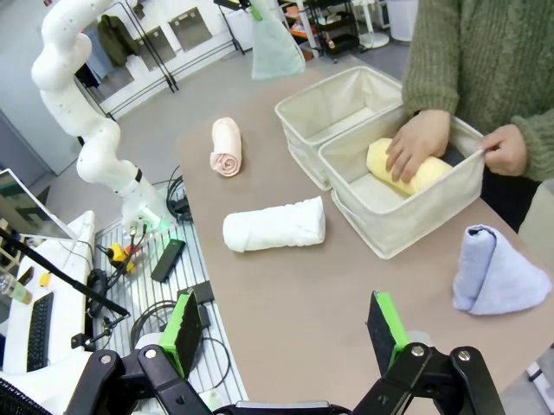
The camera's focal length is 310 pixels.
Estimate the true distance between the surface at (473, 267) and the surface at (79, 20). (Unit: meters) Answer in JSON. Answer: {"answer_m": 0.894}
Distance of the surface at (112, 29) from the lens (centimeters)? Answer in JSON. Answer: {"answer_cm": 290.5}
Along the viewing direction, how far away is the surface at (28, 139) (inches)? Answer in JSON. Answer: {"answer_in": 126.0}
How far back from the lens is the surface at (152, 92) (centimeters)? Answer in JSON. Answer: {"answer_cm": 380.8}
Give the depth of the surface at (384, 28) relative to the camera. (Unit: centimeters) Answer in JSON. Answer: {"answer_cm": 298.7}
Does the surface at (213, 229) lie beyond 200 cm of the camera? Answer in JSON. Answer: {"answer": false}
